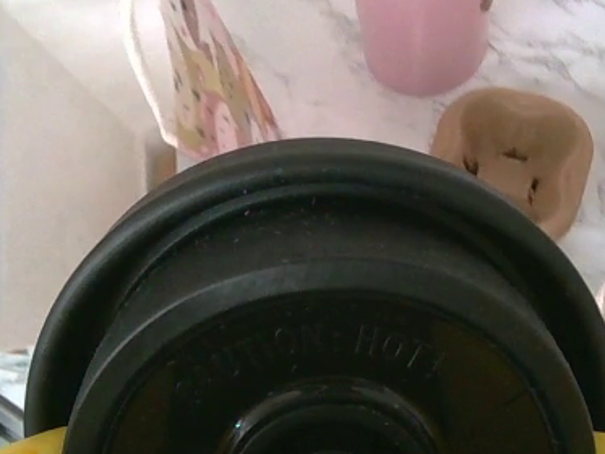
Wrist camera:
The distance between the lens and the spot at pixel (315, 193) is 8.5 cm.
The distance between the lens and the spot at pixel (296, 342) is 7.3 cm.
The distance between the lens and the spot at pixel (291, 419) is 7.2 cm.
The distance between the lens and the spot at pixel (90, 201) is 41.8 cm.
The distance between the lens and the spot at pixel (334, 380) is 7.4 cm.
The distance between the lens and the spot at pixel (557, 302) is 8.9 cm.
